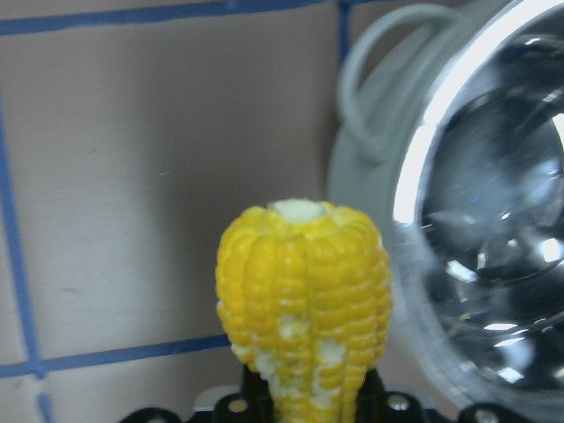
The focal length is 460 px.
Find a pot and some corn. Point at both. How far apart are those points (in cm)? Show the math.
Pot: at (483, 211), depth ~ 33.1 cm
Corn: at (305, 300), depth ~ 12.1 cm
Gap in the image plane ~ 14.3 cm
Depth gap = 33.1 - 12.1 = 21.0 cm
Total distance = sqrt(gap in the image plane**2 + depth gap**2) = sqrt(14.3**2 + 21.0**2) = 25.4 cm
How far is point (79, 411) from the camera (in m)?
0.351
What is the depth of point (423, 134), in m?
0.207
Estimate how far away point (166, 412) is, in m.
0.112
